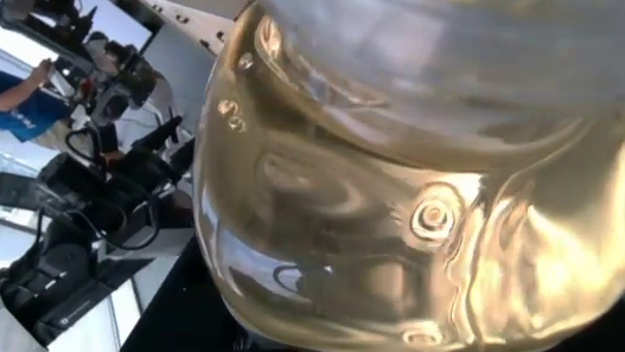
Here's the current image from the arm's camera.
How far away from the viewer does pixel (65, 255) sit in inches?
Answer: Around 18.9 in
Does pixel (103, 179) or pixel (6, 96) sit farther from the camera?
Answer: Pixel (6, 96)
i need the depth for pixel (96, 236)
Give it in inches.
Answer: Around 19.1 in
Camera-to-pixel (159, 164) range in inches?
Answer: Around 20.4 in
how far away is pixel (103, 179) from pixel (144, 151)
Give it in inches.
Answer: Around 2.4 in
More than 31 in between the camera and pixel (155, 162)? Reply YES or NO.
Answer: NO
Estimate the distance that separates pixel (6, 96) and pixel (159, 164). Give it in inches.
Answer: Around 67.8 in
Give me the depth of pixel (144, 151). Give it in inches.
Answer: Around 20.4 in
